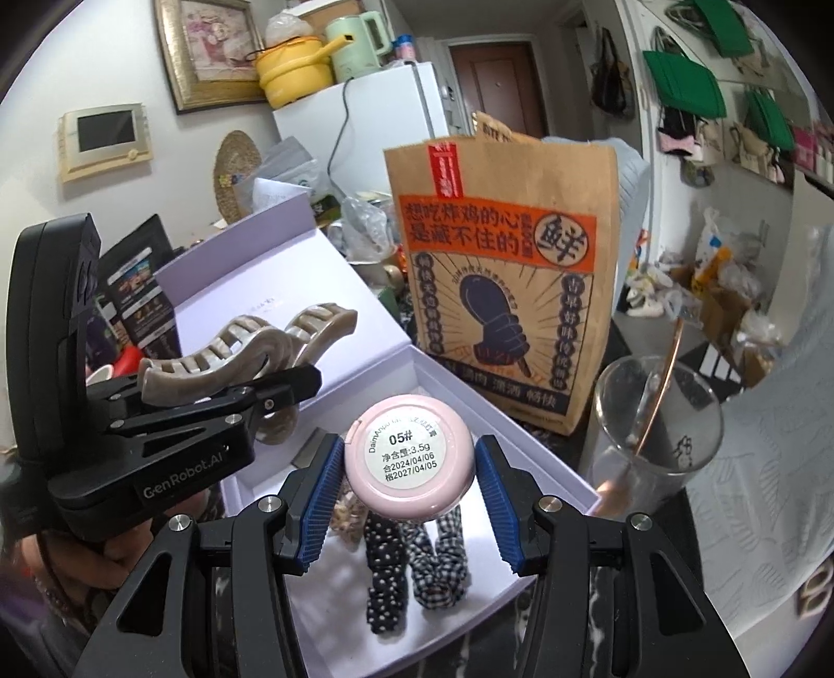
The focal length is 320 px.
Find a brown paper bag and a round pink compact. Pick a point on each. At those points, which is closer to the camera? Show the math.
Brown paper bag: at (511, 231), depth ≈ 18.1 cm
Round pink compact: at (409, 452), depth ≈ 10.9 cm
Compare the depths: 10.9 < 18.1
Closer to the camera: round pink compact
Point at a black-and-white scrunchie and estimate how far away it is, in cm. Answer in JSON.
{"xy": [438, 570], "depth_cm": 17.5}
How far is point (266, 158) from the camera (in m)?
0.462
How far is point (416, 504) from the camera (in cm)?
9.9
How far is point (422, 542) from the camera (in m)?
0.196
